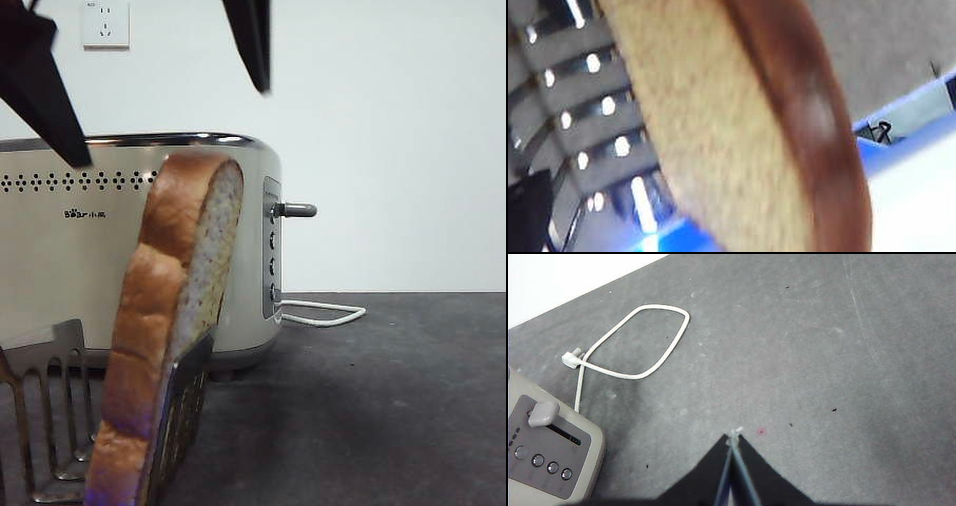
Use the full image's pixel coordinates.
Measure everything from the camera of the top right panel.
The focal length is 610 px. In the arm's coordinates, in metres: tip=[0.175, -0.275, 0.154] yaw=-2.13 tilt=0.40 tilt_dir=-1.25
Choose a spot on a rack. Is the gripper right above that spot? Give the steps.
Rack: pixel (549, 75)
Going straight down, the gripper lands at: (724, 151)
Offset right in the picture ≈ -0.053 m
Offset up in the picture ≈ 0.017 m
Picture right, in the arm's axes = (cos(yaw), sin(yaw)) = (cos(-2.13), sin(-2.13)) = (-0.531, -0.848)
Picture up, in the arm's axes = (-sin(yaw), cos(yaw)) = (0.848, -0.531)
Move = offset right × picture right + offset up × picture up = -0.053 × (-0.531, -0.848) + 0.017 × (0.848, -0.531) = (0.043, 0.036) m
Target = tip + move = (0.175, -0.275) + (0.043, 0.036) = (0.218, -0.239) m
Distance to move = √(0.043² + 0.036²) = 0.056 m
Lined up (within 0.02 m)? 0.056 ≥ 0.02, so no
